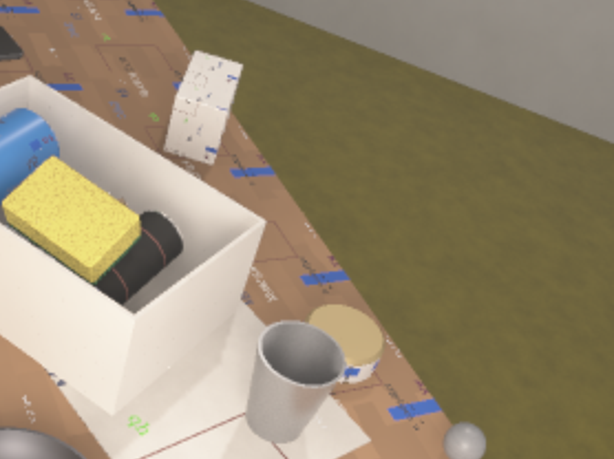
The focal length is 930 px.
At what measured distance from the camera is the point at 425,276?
232.8 centimetres

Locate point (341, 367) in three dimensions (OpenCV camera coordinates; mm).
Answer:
(30, 120, 807)

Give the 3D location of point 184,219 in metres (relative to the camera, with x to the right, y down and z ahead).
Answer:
(-0.123, -0.010, 0.934)

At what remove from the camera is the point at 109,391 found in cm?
78.9

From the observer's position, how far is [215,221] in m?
0.914

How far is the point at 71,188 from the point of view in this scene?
2.669ft

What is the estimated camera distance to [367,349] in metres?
0.919

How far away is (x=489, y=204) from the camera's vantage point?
8.807ft

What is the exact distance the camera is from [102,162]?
95.9 centimetres

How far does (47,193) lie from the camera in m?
0.808

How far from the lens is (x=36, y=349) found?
81.8cm
